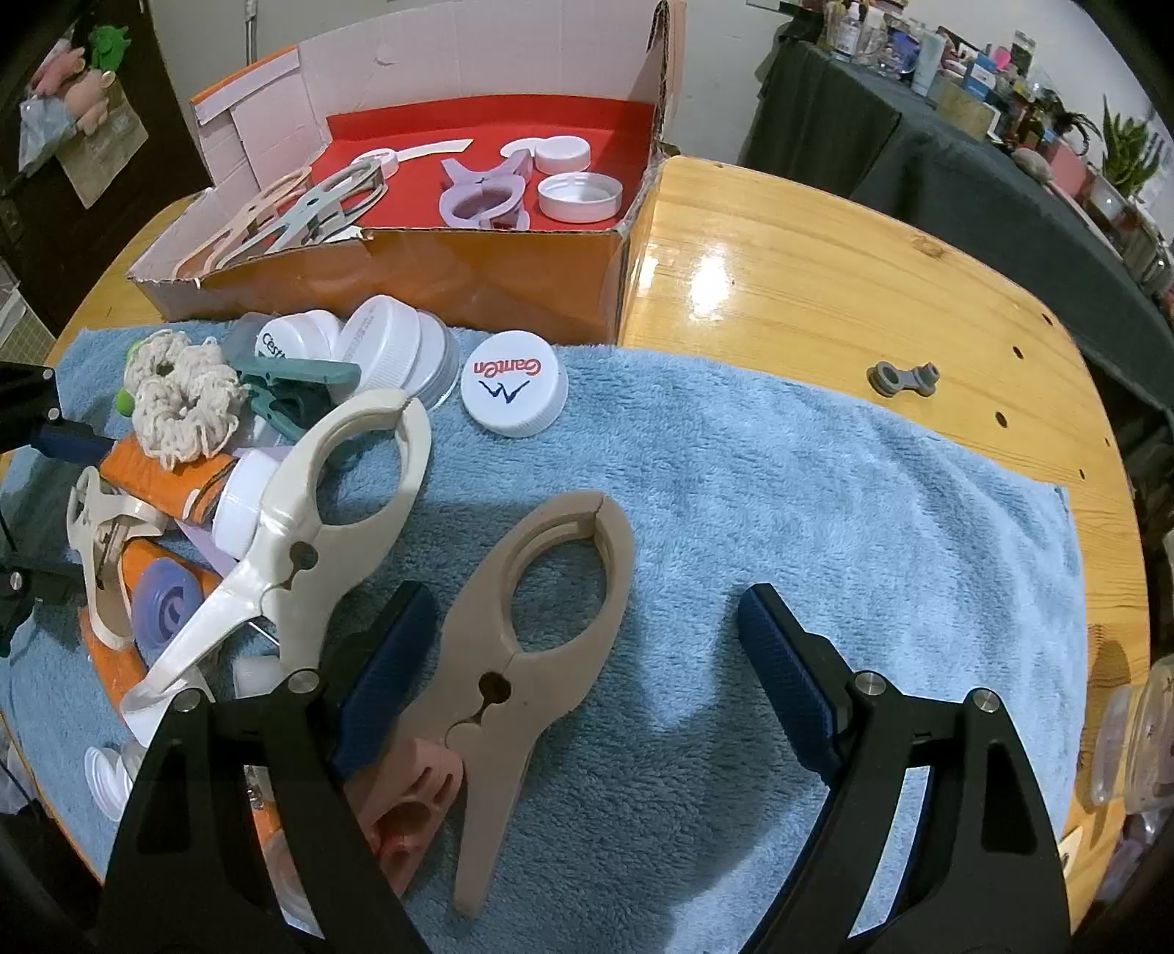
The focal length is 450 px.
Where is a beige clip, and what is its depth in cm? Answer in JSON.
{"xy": [491, 697], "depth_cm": 9.1}
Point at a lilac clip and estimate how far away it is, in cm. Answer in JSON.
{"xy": [478, 200], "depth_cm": 16.0}
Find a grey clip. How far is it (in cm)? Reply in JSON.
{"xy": [886, 379], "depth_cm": 15.1}
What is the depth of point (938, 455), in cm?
13.1
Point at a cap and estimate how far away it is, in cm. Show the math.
Location: (515, 379)
Opposite edges: (477, 422), (551, 349)
Span in pixels = sqrt((551 - 477)**2 + (422 - 349)**2) = 104 px
Actual span ~ 3.0 cm
Distance = focal length * actual span / span in pixels = 450 * 3.0 / 104 = 13.0 cm
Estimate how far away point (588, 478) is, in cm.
12.9
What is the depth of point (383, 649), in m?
0.08
